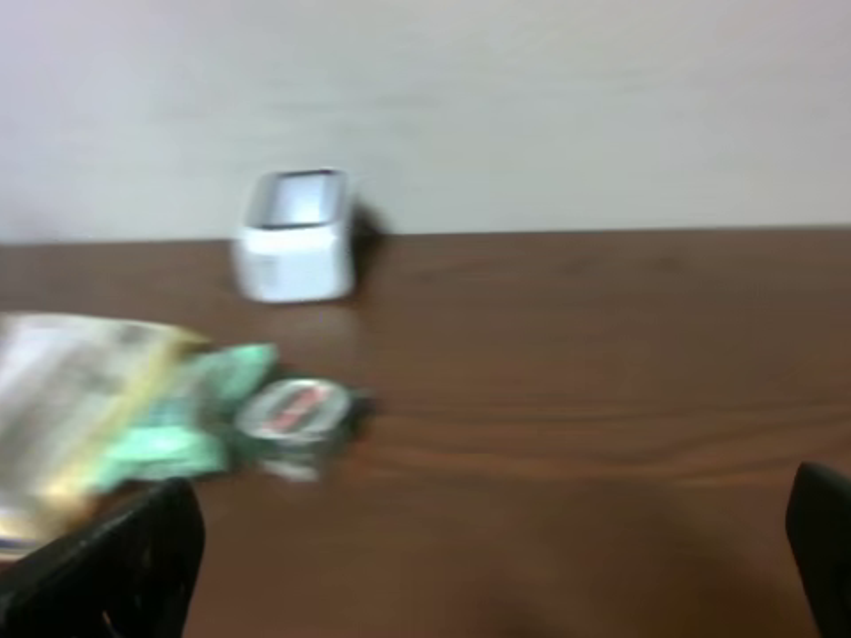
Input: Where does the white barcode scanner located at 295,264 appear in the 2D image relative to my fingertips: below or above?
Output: above
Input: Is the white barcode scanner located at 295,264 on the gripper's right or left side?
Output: left
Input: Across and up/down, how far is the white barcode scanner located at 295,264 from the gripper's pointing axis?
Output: 16.2 centimeters left / 9.1 centimeters down
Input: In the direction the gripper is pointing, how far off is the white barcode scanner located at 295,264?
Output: approx. 38.7 centimeters
